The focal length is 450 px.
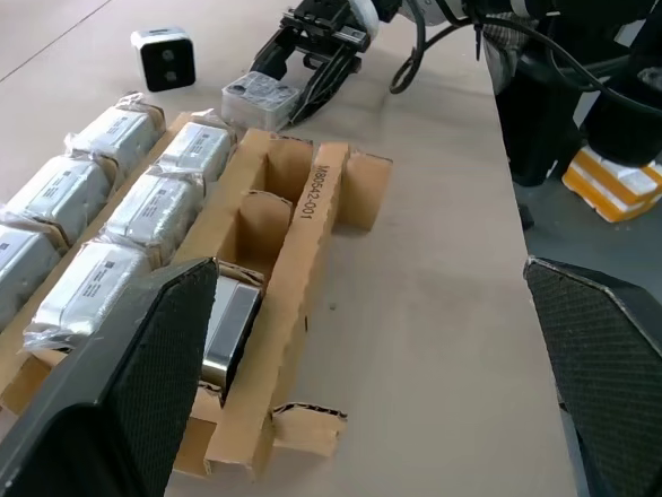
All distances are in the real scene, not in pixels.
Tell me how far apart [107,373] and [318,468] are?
12.8cm

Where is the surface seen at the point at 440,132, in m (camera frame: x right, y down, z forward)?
(0.083, -0.089, 0.341)

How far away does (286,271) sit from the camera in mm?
192

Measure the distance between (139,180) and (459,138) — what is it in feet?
0.771

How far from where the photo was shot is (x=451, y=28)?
0.381 m

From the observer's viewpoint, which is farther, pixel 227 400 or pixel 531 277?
pixel 227 400

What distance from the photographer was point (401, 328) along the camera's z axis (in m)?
0.217

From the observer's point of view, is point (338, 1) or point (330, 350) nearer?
point (330, 350)

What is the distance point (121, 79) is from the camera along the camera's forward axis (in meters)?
0.327

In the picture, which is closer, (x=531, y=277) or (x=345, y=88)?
(x=531, y=277)

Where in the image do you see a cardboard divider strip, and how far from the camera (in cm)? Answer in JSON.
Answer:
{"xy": [321, 180], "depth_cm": 23.5}

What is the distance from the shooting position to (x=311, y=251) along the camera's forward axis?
0.201 metres

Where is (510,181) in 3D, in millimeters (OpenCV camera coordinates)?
(124, -47, 309)

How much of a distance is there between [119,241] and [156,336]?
0.128 metres

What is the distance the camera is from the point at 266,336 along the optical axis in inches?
6.73

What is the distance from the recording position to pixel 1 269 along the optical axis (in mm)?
166

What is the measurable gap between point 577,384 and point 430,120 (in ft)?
0.986

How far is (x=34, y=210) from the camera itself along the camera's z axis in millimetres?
187
